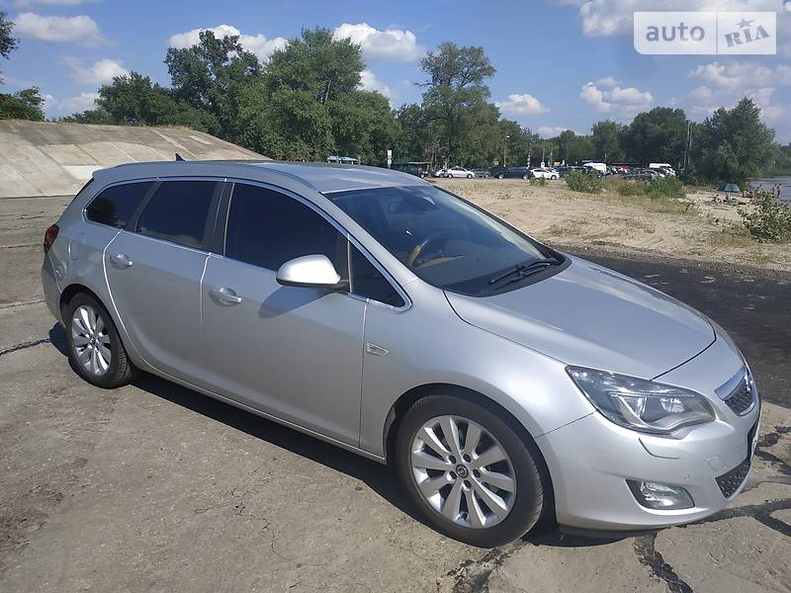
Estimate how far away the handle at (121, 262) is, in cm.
312.6
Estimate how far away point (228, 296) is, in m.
2.683
